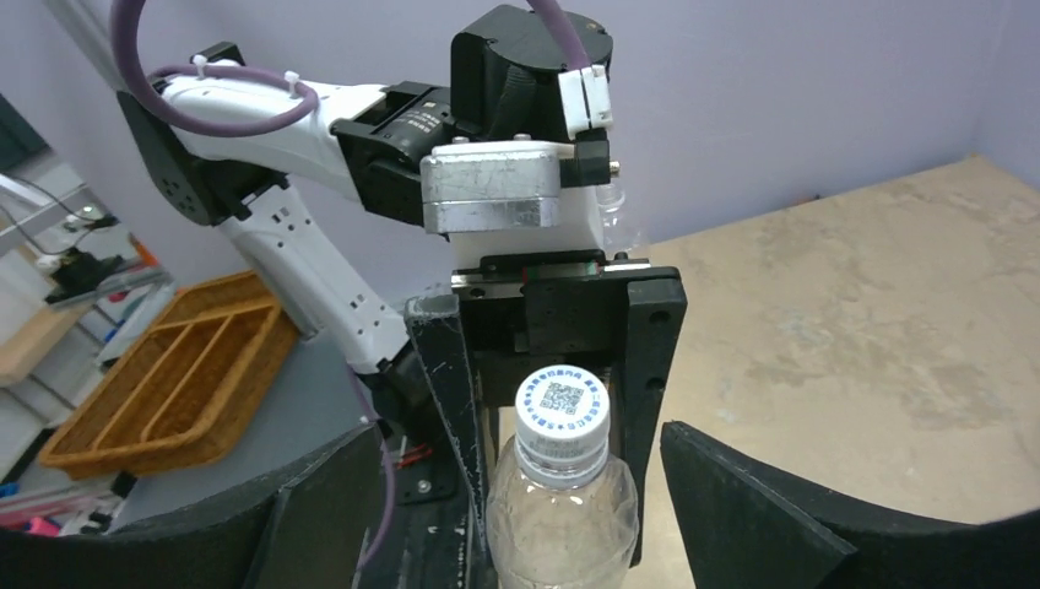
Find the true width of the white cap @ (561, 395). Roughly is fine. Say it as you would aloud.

Twenty-eight millimetres

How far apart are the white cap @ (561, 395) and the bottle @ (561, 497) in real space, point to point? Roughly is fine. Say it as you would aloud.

Thirty-four millimetres

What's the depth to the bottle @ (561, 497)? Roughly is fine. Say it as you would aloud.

One hundred seventy millimetres

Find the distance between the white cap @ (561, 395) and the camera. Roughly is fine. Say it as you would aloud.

One hundred sixty-three millimetres

